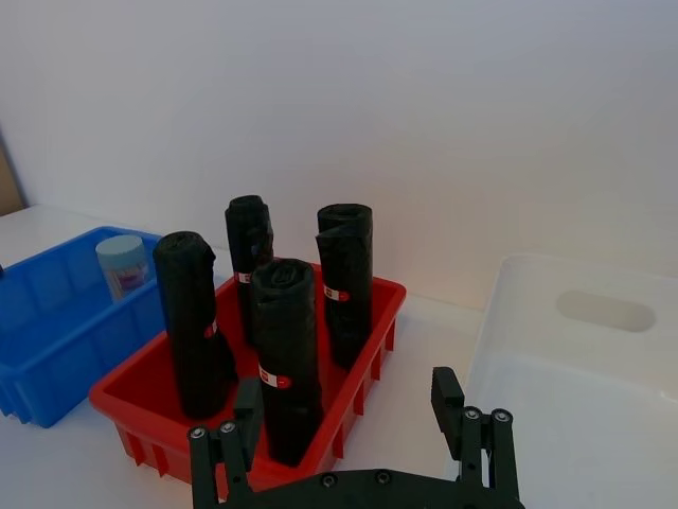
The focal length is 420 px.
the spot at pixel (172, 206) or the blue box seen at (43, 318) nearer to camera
The blue box seen at (43, 318)
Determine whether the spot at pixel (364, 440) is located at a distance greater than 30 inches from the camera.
No
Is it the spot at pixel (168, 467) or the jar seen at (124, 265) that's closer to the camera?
The spot at pixel (168, 467)
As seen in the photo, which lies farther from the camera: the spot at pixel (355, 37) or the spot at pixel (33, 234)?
The spot at pixel (33, 234)
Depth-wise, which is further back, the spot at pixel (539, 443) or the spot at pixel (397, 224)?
The spot at pixel (397, 224)
